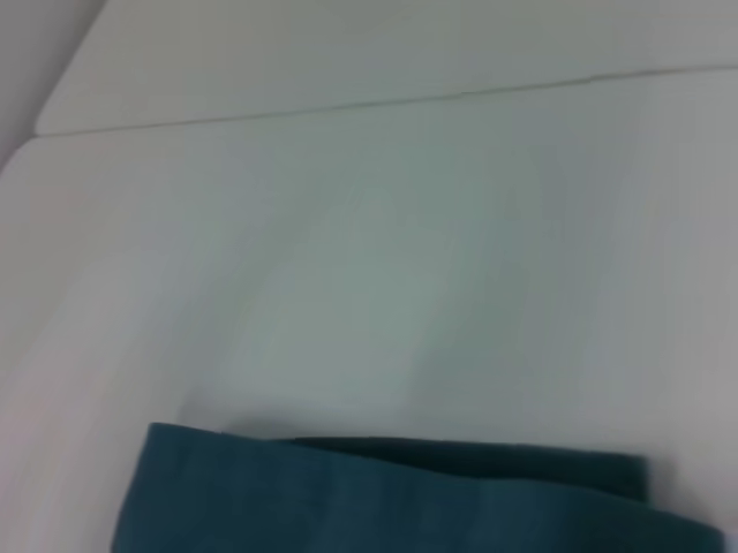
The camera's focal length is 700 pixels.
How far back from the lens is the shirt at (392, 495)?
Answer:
roughly 28.8 cm
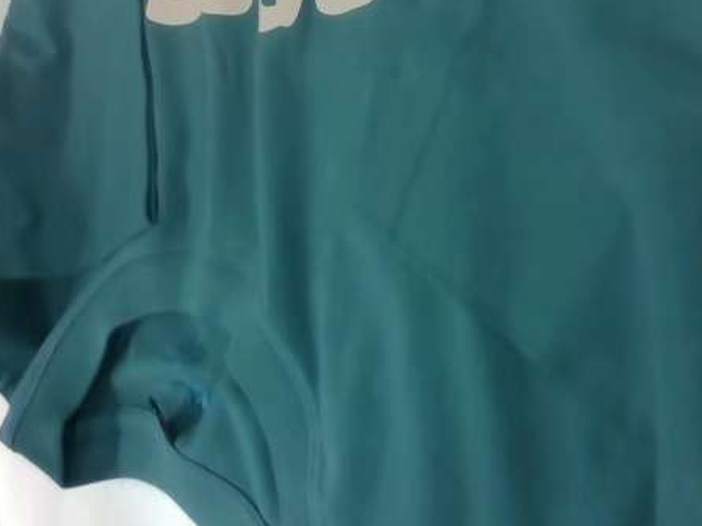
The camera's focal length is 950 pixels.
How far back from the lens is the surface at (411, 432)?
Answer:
roughly 26.3 cm
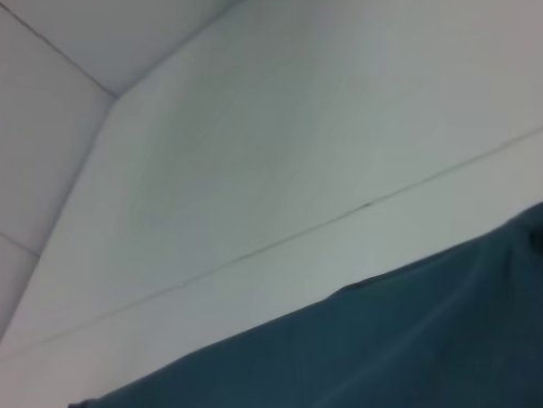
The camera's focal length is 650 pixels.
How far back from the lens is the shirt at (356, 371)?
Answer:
roughly 42.7 cm
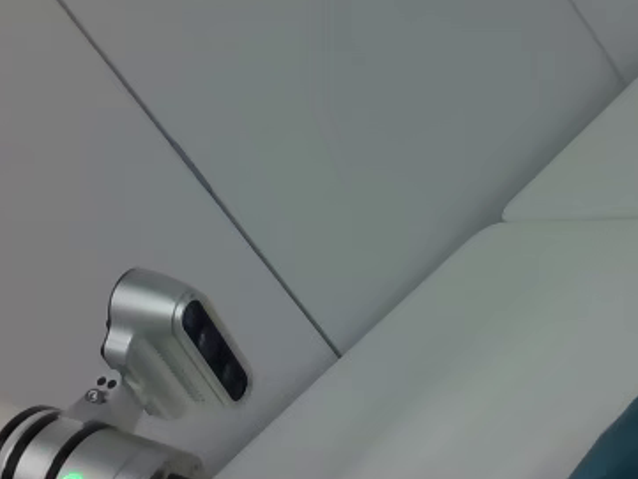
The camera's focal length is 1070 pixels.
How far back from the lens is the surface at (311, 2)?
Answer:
roughly 93.7 cm
